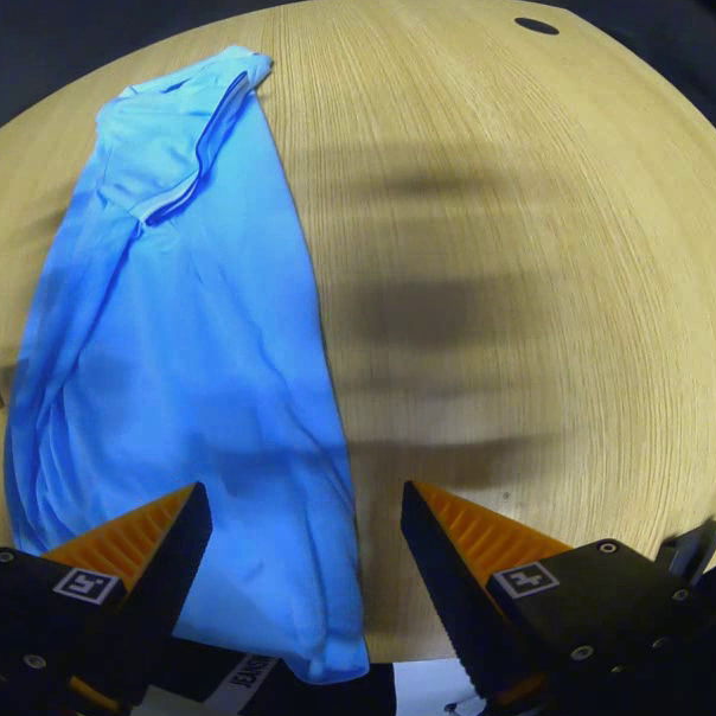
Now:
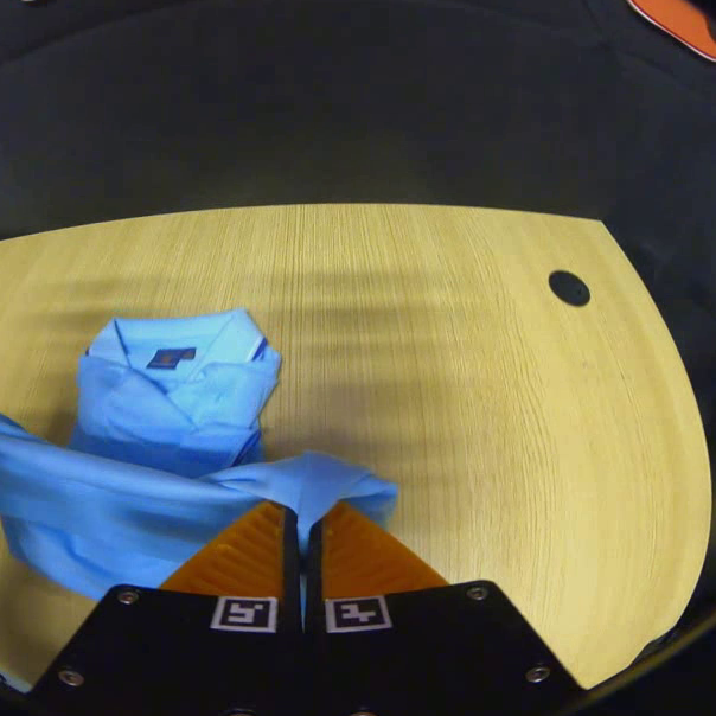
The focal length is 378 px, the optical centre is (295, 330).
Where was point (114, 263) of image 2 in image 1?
[127, 78]
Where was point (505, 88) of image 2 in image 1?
out of view
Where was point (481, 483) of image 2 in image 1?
[479, 110]
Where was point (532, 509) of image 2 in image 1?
[545, 132]
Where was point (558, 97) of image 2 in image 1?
out of view
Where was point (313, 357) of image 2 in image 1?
[302, 63]
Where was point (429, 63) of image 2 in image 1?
out of view
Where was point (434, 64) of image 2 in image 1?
out of view
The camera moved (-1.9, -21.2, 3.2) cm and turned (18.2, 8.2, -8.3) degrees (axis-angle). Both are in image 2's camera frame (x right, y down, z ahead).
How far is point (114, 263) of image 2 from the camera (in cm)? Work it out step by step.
In image 1: (127, 78)
Lens distortion: too large to triangulate
Depth by eye ≈ 43.4 cm
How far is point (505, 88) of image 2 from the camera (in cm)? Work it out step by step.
In image 1: out of view, so can't triangulate
Depth by eye ≈ 26.7 cm
